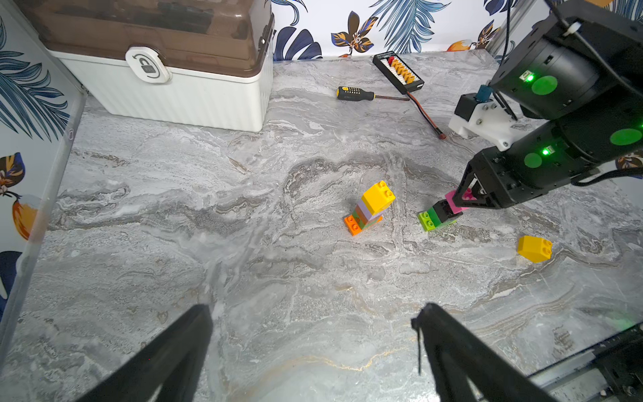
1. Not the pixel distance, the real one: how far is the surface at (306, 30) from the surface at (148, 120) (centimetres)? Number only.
43.5
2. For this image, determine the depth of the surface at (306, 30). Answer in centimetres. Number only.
59.5
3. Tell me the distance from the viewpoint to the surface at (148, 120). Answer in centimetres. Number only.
45.9
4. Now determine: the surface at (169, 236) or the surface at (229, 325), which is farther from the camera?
surface at (169, 236)
